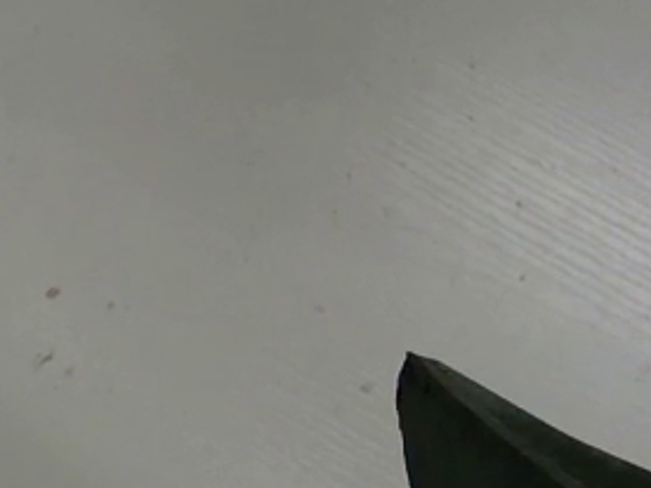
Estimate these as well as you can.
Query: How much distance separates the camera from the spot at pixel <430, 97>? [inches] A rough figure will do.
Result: I'd say 15 inches.
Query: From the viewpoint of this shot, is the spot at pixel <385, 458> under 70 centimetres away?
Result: Yes.
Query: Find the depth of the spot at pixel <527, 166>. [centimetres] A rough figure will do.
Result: About 37 centimetres.
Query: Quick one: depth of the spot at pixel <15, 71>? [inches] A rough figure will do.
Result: Approximately 15 inches.
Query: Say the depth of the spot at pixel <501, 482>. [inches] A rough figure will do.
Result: Approximately 4 inches.
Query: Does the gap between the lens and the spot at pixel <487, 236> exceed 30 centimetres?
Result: Yes.
